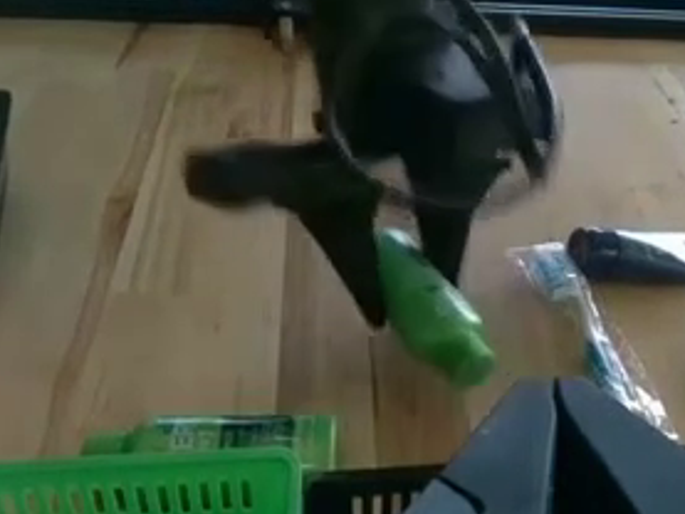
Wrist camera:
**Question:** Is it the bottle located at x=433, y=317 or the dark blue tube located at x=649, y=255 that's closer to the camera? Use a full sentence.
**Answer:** Between the dark blue tube located at x=649, y=255 and the bottle located at x=433, y=317, the nearer to the camera turns out to be the bottle.

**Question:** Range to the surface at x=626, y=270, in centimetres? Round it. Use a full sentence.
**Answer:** The photo places the surface at x=626, y=270 at a depth of 42 centimeters.

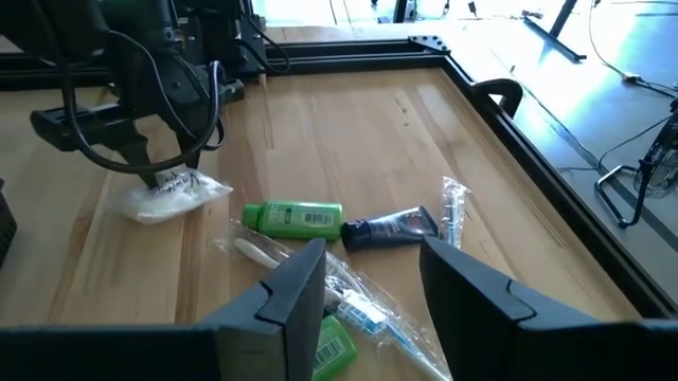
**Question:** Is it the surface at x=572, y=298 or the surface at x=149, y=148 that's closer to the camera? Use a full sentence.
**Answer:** Between the surface at x=149, y=148 and the surface at x=572, y=298, the nearer to the camera turns out to be the surface at x=572, y=298.

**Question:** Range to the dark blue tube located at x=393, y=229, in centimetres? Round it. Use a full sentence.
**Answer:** The photo places the dark blue tube located at x=393, y=229 at a depth of 33 centimeters.

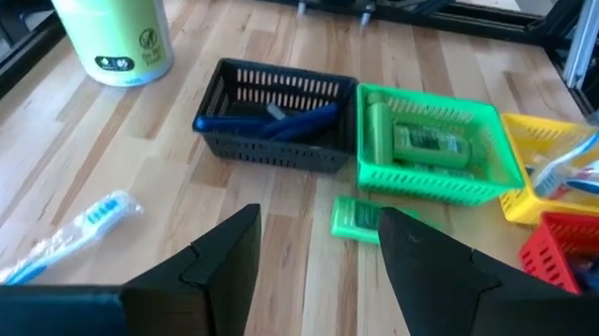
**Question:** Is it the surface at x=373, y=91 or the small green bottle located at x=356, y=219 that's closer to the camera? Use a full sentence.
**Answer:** Between the small green bottle located at x=356, y=219 and the surface at x=373, y=91, the nearer to the camera turns out to be the small green bottle located at x=356, y=219.

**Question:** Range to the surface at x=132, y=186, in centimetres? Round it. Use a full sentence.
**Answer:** The photo places the surface at x=132, y=186 at a depth of 32 centimeters.

